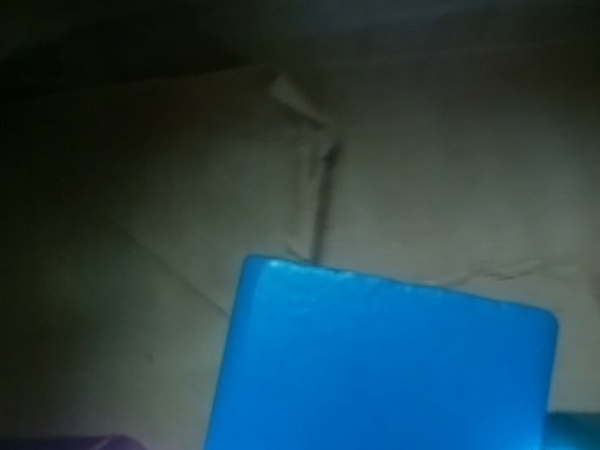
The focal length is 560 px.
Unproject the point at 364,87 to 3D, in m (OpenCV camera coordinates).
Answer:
(0.018, -0.038, 0.157)

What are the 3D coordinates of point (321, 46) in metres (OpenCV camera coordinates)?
(0.006, -0.048, 0.154)

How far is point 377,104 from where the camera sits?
0.513 feet

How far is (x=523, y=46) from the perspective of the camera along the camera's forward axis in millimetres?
152

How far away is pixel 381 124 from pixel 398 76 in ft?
0.045

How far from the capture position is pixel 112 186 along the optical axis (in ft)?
0.523

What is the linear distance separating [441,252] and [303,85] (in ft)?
0.197

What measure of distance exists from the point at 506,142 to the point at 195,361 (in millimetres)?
103

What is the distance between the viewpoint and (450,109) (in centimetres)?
15.4

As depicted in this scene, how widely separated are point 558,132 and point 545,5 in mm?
33

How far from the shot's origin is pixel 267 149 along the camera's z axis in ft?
0.520

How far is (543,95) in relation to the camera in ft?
0.498

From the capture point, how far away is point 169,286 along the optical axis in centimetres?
15.2

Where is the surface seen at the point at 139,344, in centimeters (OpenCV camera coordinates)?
(-4.3, 3.2, 14.9)

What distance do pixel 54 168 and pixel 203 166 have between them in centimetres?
4.4

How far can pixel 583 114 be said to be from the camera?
0.150m

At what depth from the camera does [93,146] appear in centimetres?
16.3

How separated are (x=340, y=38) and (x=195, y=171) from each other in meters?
0.054
